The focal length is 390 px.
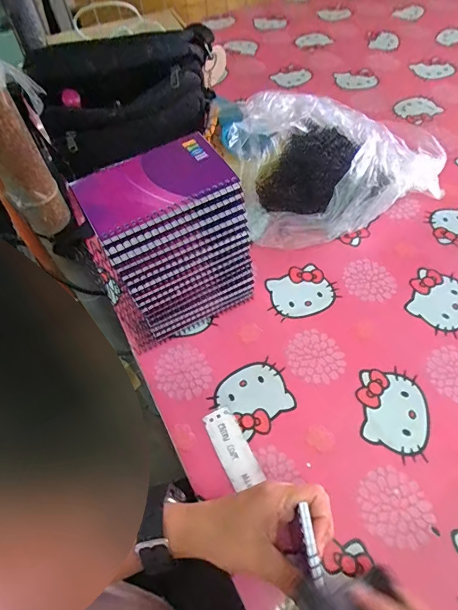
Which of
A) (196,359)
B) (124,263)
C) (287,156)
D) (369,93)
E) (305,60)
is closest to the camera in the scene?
(124,263)

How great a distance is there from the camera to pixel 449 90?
2.335 ft

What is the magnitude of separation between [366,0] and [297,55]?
0.317 m

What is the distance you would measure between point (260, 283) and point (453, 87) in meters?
0.578

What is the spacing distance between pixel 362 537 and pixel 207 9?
112.1 centimetres

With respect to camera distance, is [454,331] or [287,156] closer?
[454,331]

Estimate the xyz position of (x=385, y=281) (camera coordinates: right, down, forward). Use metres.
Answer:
(0.198, -0.029, 0.489)

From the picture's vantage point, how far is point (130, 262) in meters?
0.337

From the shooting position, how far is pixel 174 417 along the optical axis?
414 mm

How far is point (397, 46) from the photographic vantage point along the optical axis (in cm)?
81.4

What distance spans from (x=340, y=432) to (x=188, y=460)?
6.16 inches

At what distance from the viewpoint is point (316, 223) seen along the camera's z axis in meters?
0.517

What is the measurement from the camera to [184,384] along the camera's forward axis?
43.2cm

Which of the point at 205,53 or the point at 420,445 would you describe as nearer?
the point at 420,445

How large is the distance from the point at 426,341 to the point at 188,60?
1.596 feet

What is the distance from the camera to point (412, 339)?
444 millimetres

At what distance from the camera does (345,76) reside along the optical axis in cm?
75.2

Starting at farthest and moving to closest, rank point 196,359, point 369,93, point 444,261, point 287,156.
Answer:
point 369,93
point 287,156
point 444,261
point 196,359

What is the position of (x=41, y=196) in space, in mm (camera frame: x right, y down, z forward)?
(-243, -141, 502)

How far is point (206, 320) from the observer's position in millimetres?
470

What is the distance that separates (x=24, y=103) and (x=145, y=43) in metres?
0.217

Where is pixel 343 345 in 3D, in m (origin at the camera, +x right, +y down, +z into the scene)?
(0.132, 0.047, 0.444)

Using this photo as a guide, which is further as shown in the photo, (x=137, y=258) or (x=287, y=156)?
(x=287, y=156)
